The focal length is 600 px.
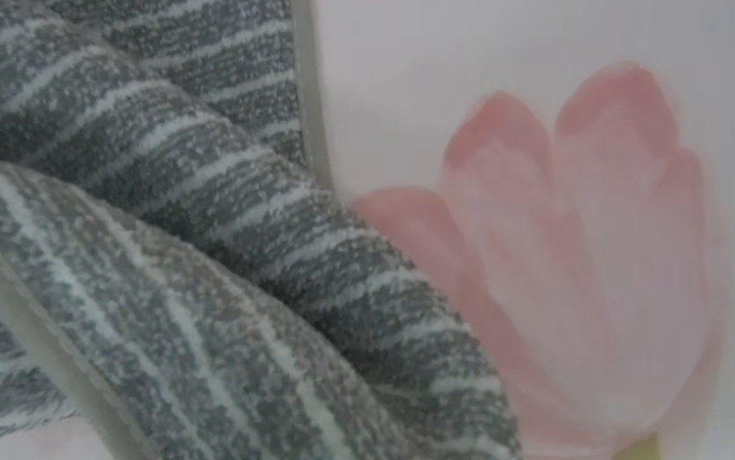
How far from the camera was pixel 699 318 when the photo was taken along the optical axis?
0.590ft

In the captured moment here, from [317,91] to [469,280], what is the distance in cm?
6.7

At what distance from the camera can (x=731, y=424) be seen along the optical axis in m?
0.176

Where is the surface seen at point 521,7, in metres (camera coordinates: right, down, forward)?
(0.042, -0.057, 0.190)

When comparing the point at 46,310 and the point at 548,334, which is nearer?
the point at 46,310

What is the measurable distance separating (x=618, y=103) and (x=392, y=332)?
0.305 feet

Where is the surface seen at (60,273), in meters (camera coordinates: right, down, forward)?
(-0.065, 0.009, 0.119)

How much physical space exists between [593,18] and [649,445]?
114 millimetres

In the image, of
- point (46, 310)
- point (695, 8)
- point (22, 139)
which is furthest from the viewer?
point (695, 8)

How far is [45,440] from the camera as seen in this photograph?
0.516ft

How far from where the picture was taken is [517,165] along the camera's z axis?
0.183 meters

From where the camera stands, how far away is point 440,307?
152mm

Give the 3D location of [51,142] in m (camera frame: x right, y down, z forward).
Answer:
(-0.083, -0.021, 0.151)

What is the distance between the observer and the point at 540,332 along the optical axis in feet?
0.576

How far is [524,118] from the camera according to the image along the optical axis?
7.28 inches

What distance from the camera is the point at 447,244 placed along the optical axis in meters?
0.177

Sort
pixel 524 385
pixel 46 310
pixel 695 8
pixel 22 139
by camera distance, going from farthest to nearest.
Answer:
1. pixel 695 8
2. pixel 524 385
3. pixel 22 139
4. pixel 46 310

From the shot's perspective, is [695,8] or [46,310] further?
[695,8]

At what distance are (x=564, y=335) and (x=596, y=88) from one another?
0.066 m

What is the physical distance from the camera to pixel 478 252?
0.583ft
